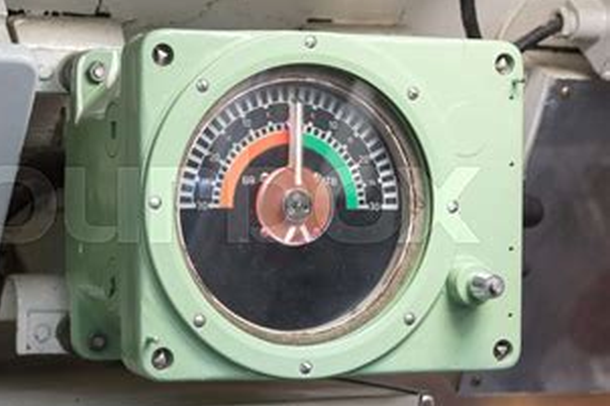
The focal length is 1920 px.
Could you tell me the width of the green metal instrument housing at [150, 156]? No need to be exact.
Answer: roughly 0.3 meters
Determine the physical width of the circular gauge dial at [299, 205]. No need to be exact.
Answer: roughly 0.2 meters
